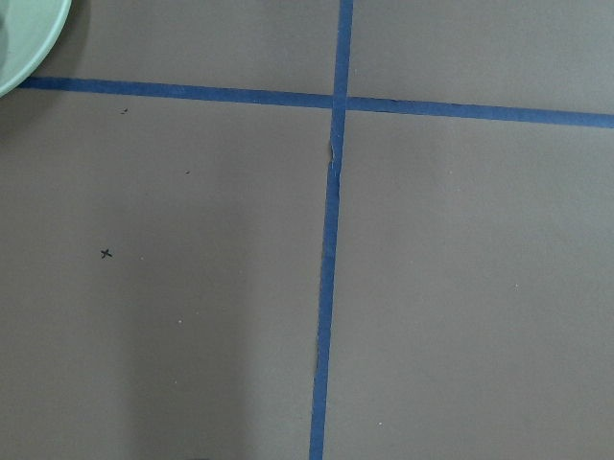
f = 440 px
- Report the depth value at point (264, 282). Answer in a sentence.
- From the lens, point (264, 282) is about 33.6 centimeters away.
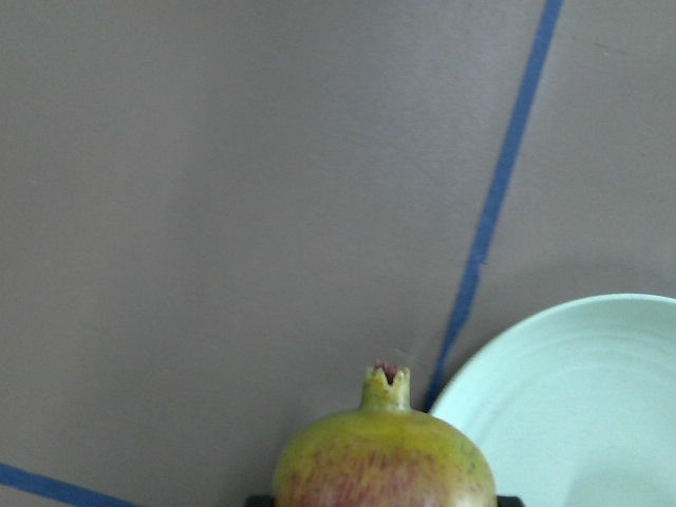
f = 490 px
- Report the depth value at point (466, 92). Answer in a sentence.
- From the lens, point (466, 92) is about 28.4 centimeters away.
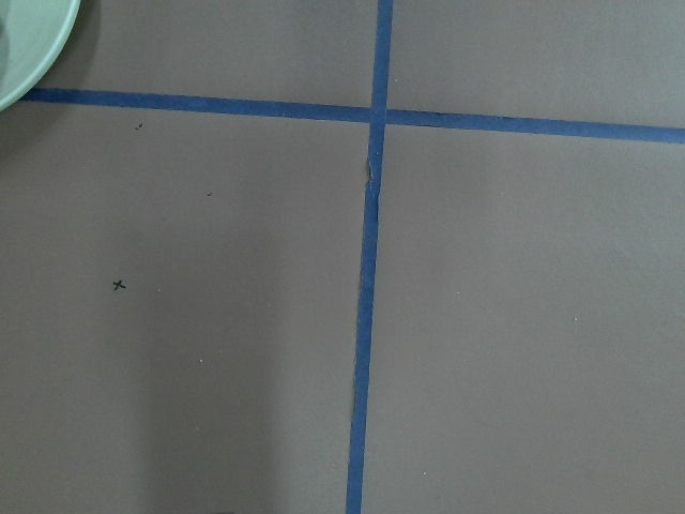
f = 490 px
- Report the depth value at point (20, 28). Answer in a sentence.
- From the lens, point (20, 28) is about 32.4 centimeters away.
